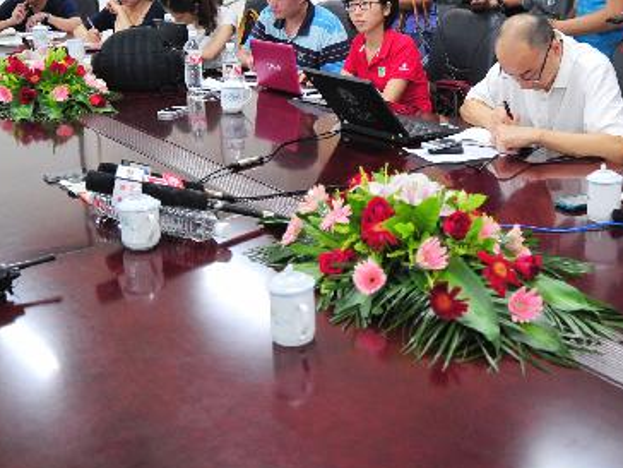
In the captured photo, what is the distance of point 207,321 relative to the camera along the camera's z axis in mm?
1548

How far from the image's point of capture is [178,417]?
1.27 metres

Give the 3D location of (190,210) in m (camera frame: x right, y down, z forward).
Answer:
(-0.24, -0.05, 1.95)

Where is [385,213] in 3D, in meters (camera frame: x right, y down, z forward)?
(0.12, -0.03, 1.53)

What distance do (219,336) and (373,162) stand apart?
1027mm

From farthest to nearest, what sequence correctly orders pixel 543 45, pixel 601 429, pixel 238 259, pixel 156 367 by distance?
pixel 543 45, pixel 238 259, pixel 156 367, pixel 601 429

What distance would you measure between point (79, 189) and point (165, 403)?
42.2 inches

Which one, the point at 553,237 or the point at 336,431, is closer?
the point at 336,431

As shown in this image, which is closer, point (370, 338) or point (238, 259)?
point (370, 338)

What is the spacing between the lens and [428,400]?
128 centimetres

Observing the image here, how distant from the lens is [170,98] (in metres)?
3.40

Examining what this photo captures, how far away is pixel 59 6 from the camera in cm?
524

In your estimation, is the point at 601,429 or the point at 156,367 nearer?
the point at 601,429

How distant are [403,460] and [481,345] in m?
0.31

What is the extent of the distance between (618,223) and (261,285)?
746 mm

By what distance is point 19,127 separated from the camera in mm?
3024

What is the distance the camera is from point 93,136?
9.49ft

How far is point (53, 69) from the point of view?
10.5 ft

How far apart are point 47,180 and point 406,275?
1.21m

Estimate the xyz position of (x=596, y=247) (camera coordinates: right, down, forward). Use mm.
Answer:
(542, 26, 1785)

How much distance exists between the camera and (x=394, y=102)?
3.13 m

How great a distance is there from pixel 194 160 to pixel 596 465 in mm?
1617

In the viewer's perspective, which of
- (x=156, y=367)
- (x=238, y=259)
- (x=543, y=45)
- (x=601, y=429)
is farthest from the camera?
(x=543, y=45)
